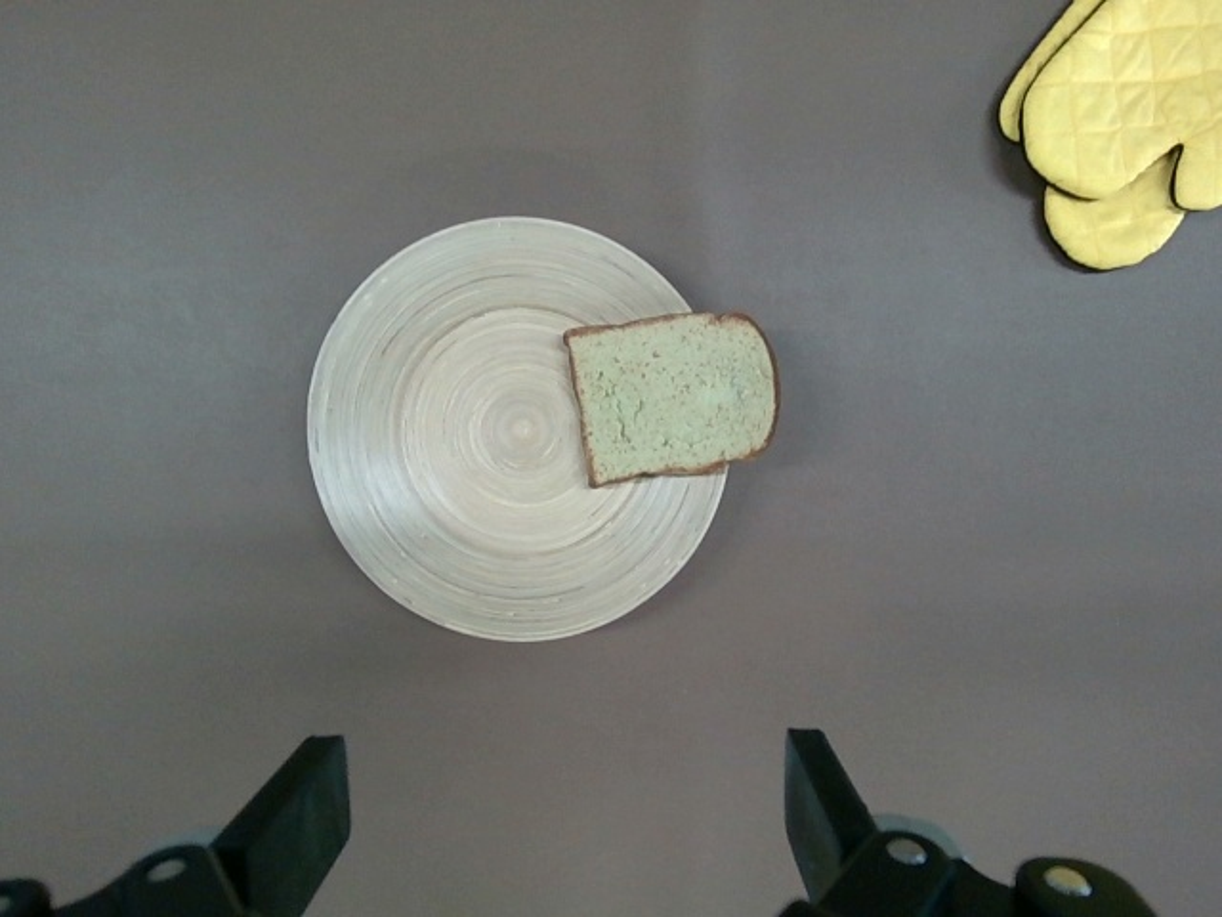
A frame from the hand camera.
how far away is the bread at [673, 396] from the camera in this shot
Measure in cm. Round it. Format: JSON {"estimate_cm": 52}
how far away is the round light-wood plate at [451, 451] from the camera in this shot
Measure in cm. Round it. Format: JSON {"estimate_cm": 56}
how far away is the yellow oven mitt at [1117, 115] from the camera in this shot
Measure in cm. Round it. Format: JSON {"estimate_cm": 51}
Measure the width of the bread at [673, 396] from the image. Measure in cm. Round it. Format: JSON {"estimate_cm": 14}
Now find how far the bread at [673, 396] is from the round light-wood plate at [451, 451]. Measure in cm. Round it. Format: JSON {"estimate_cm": 17}
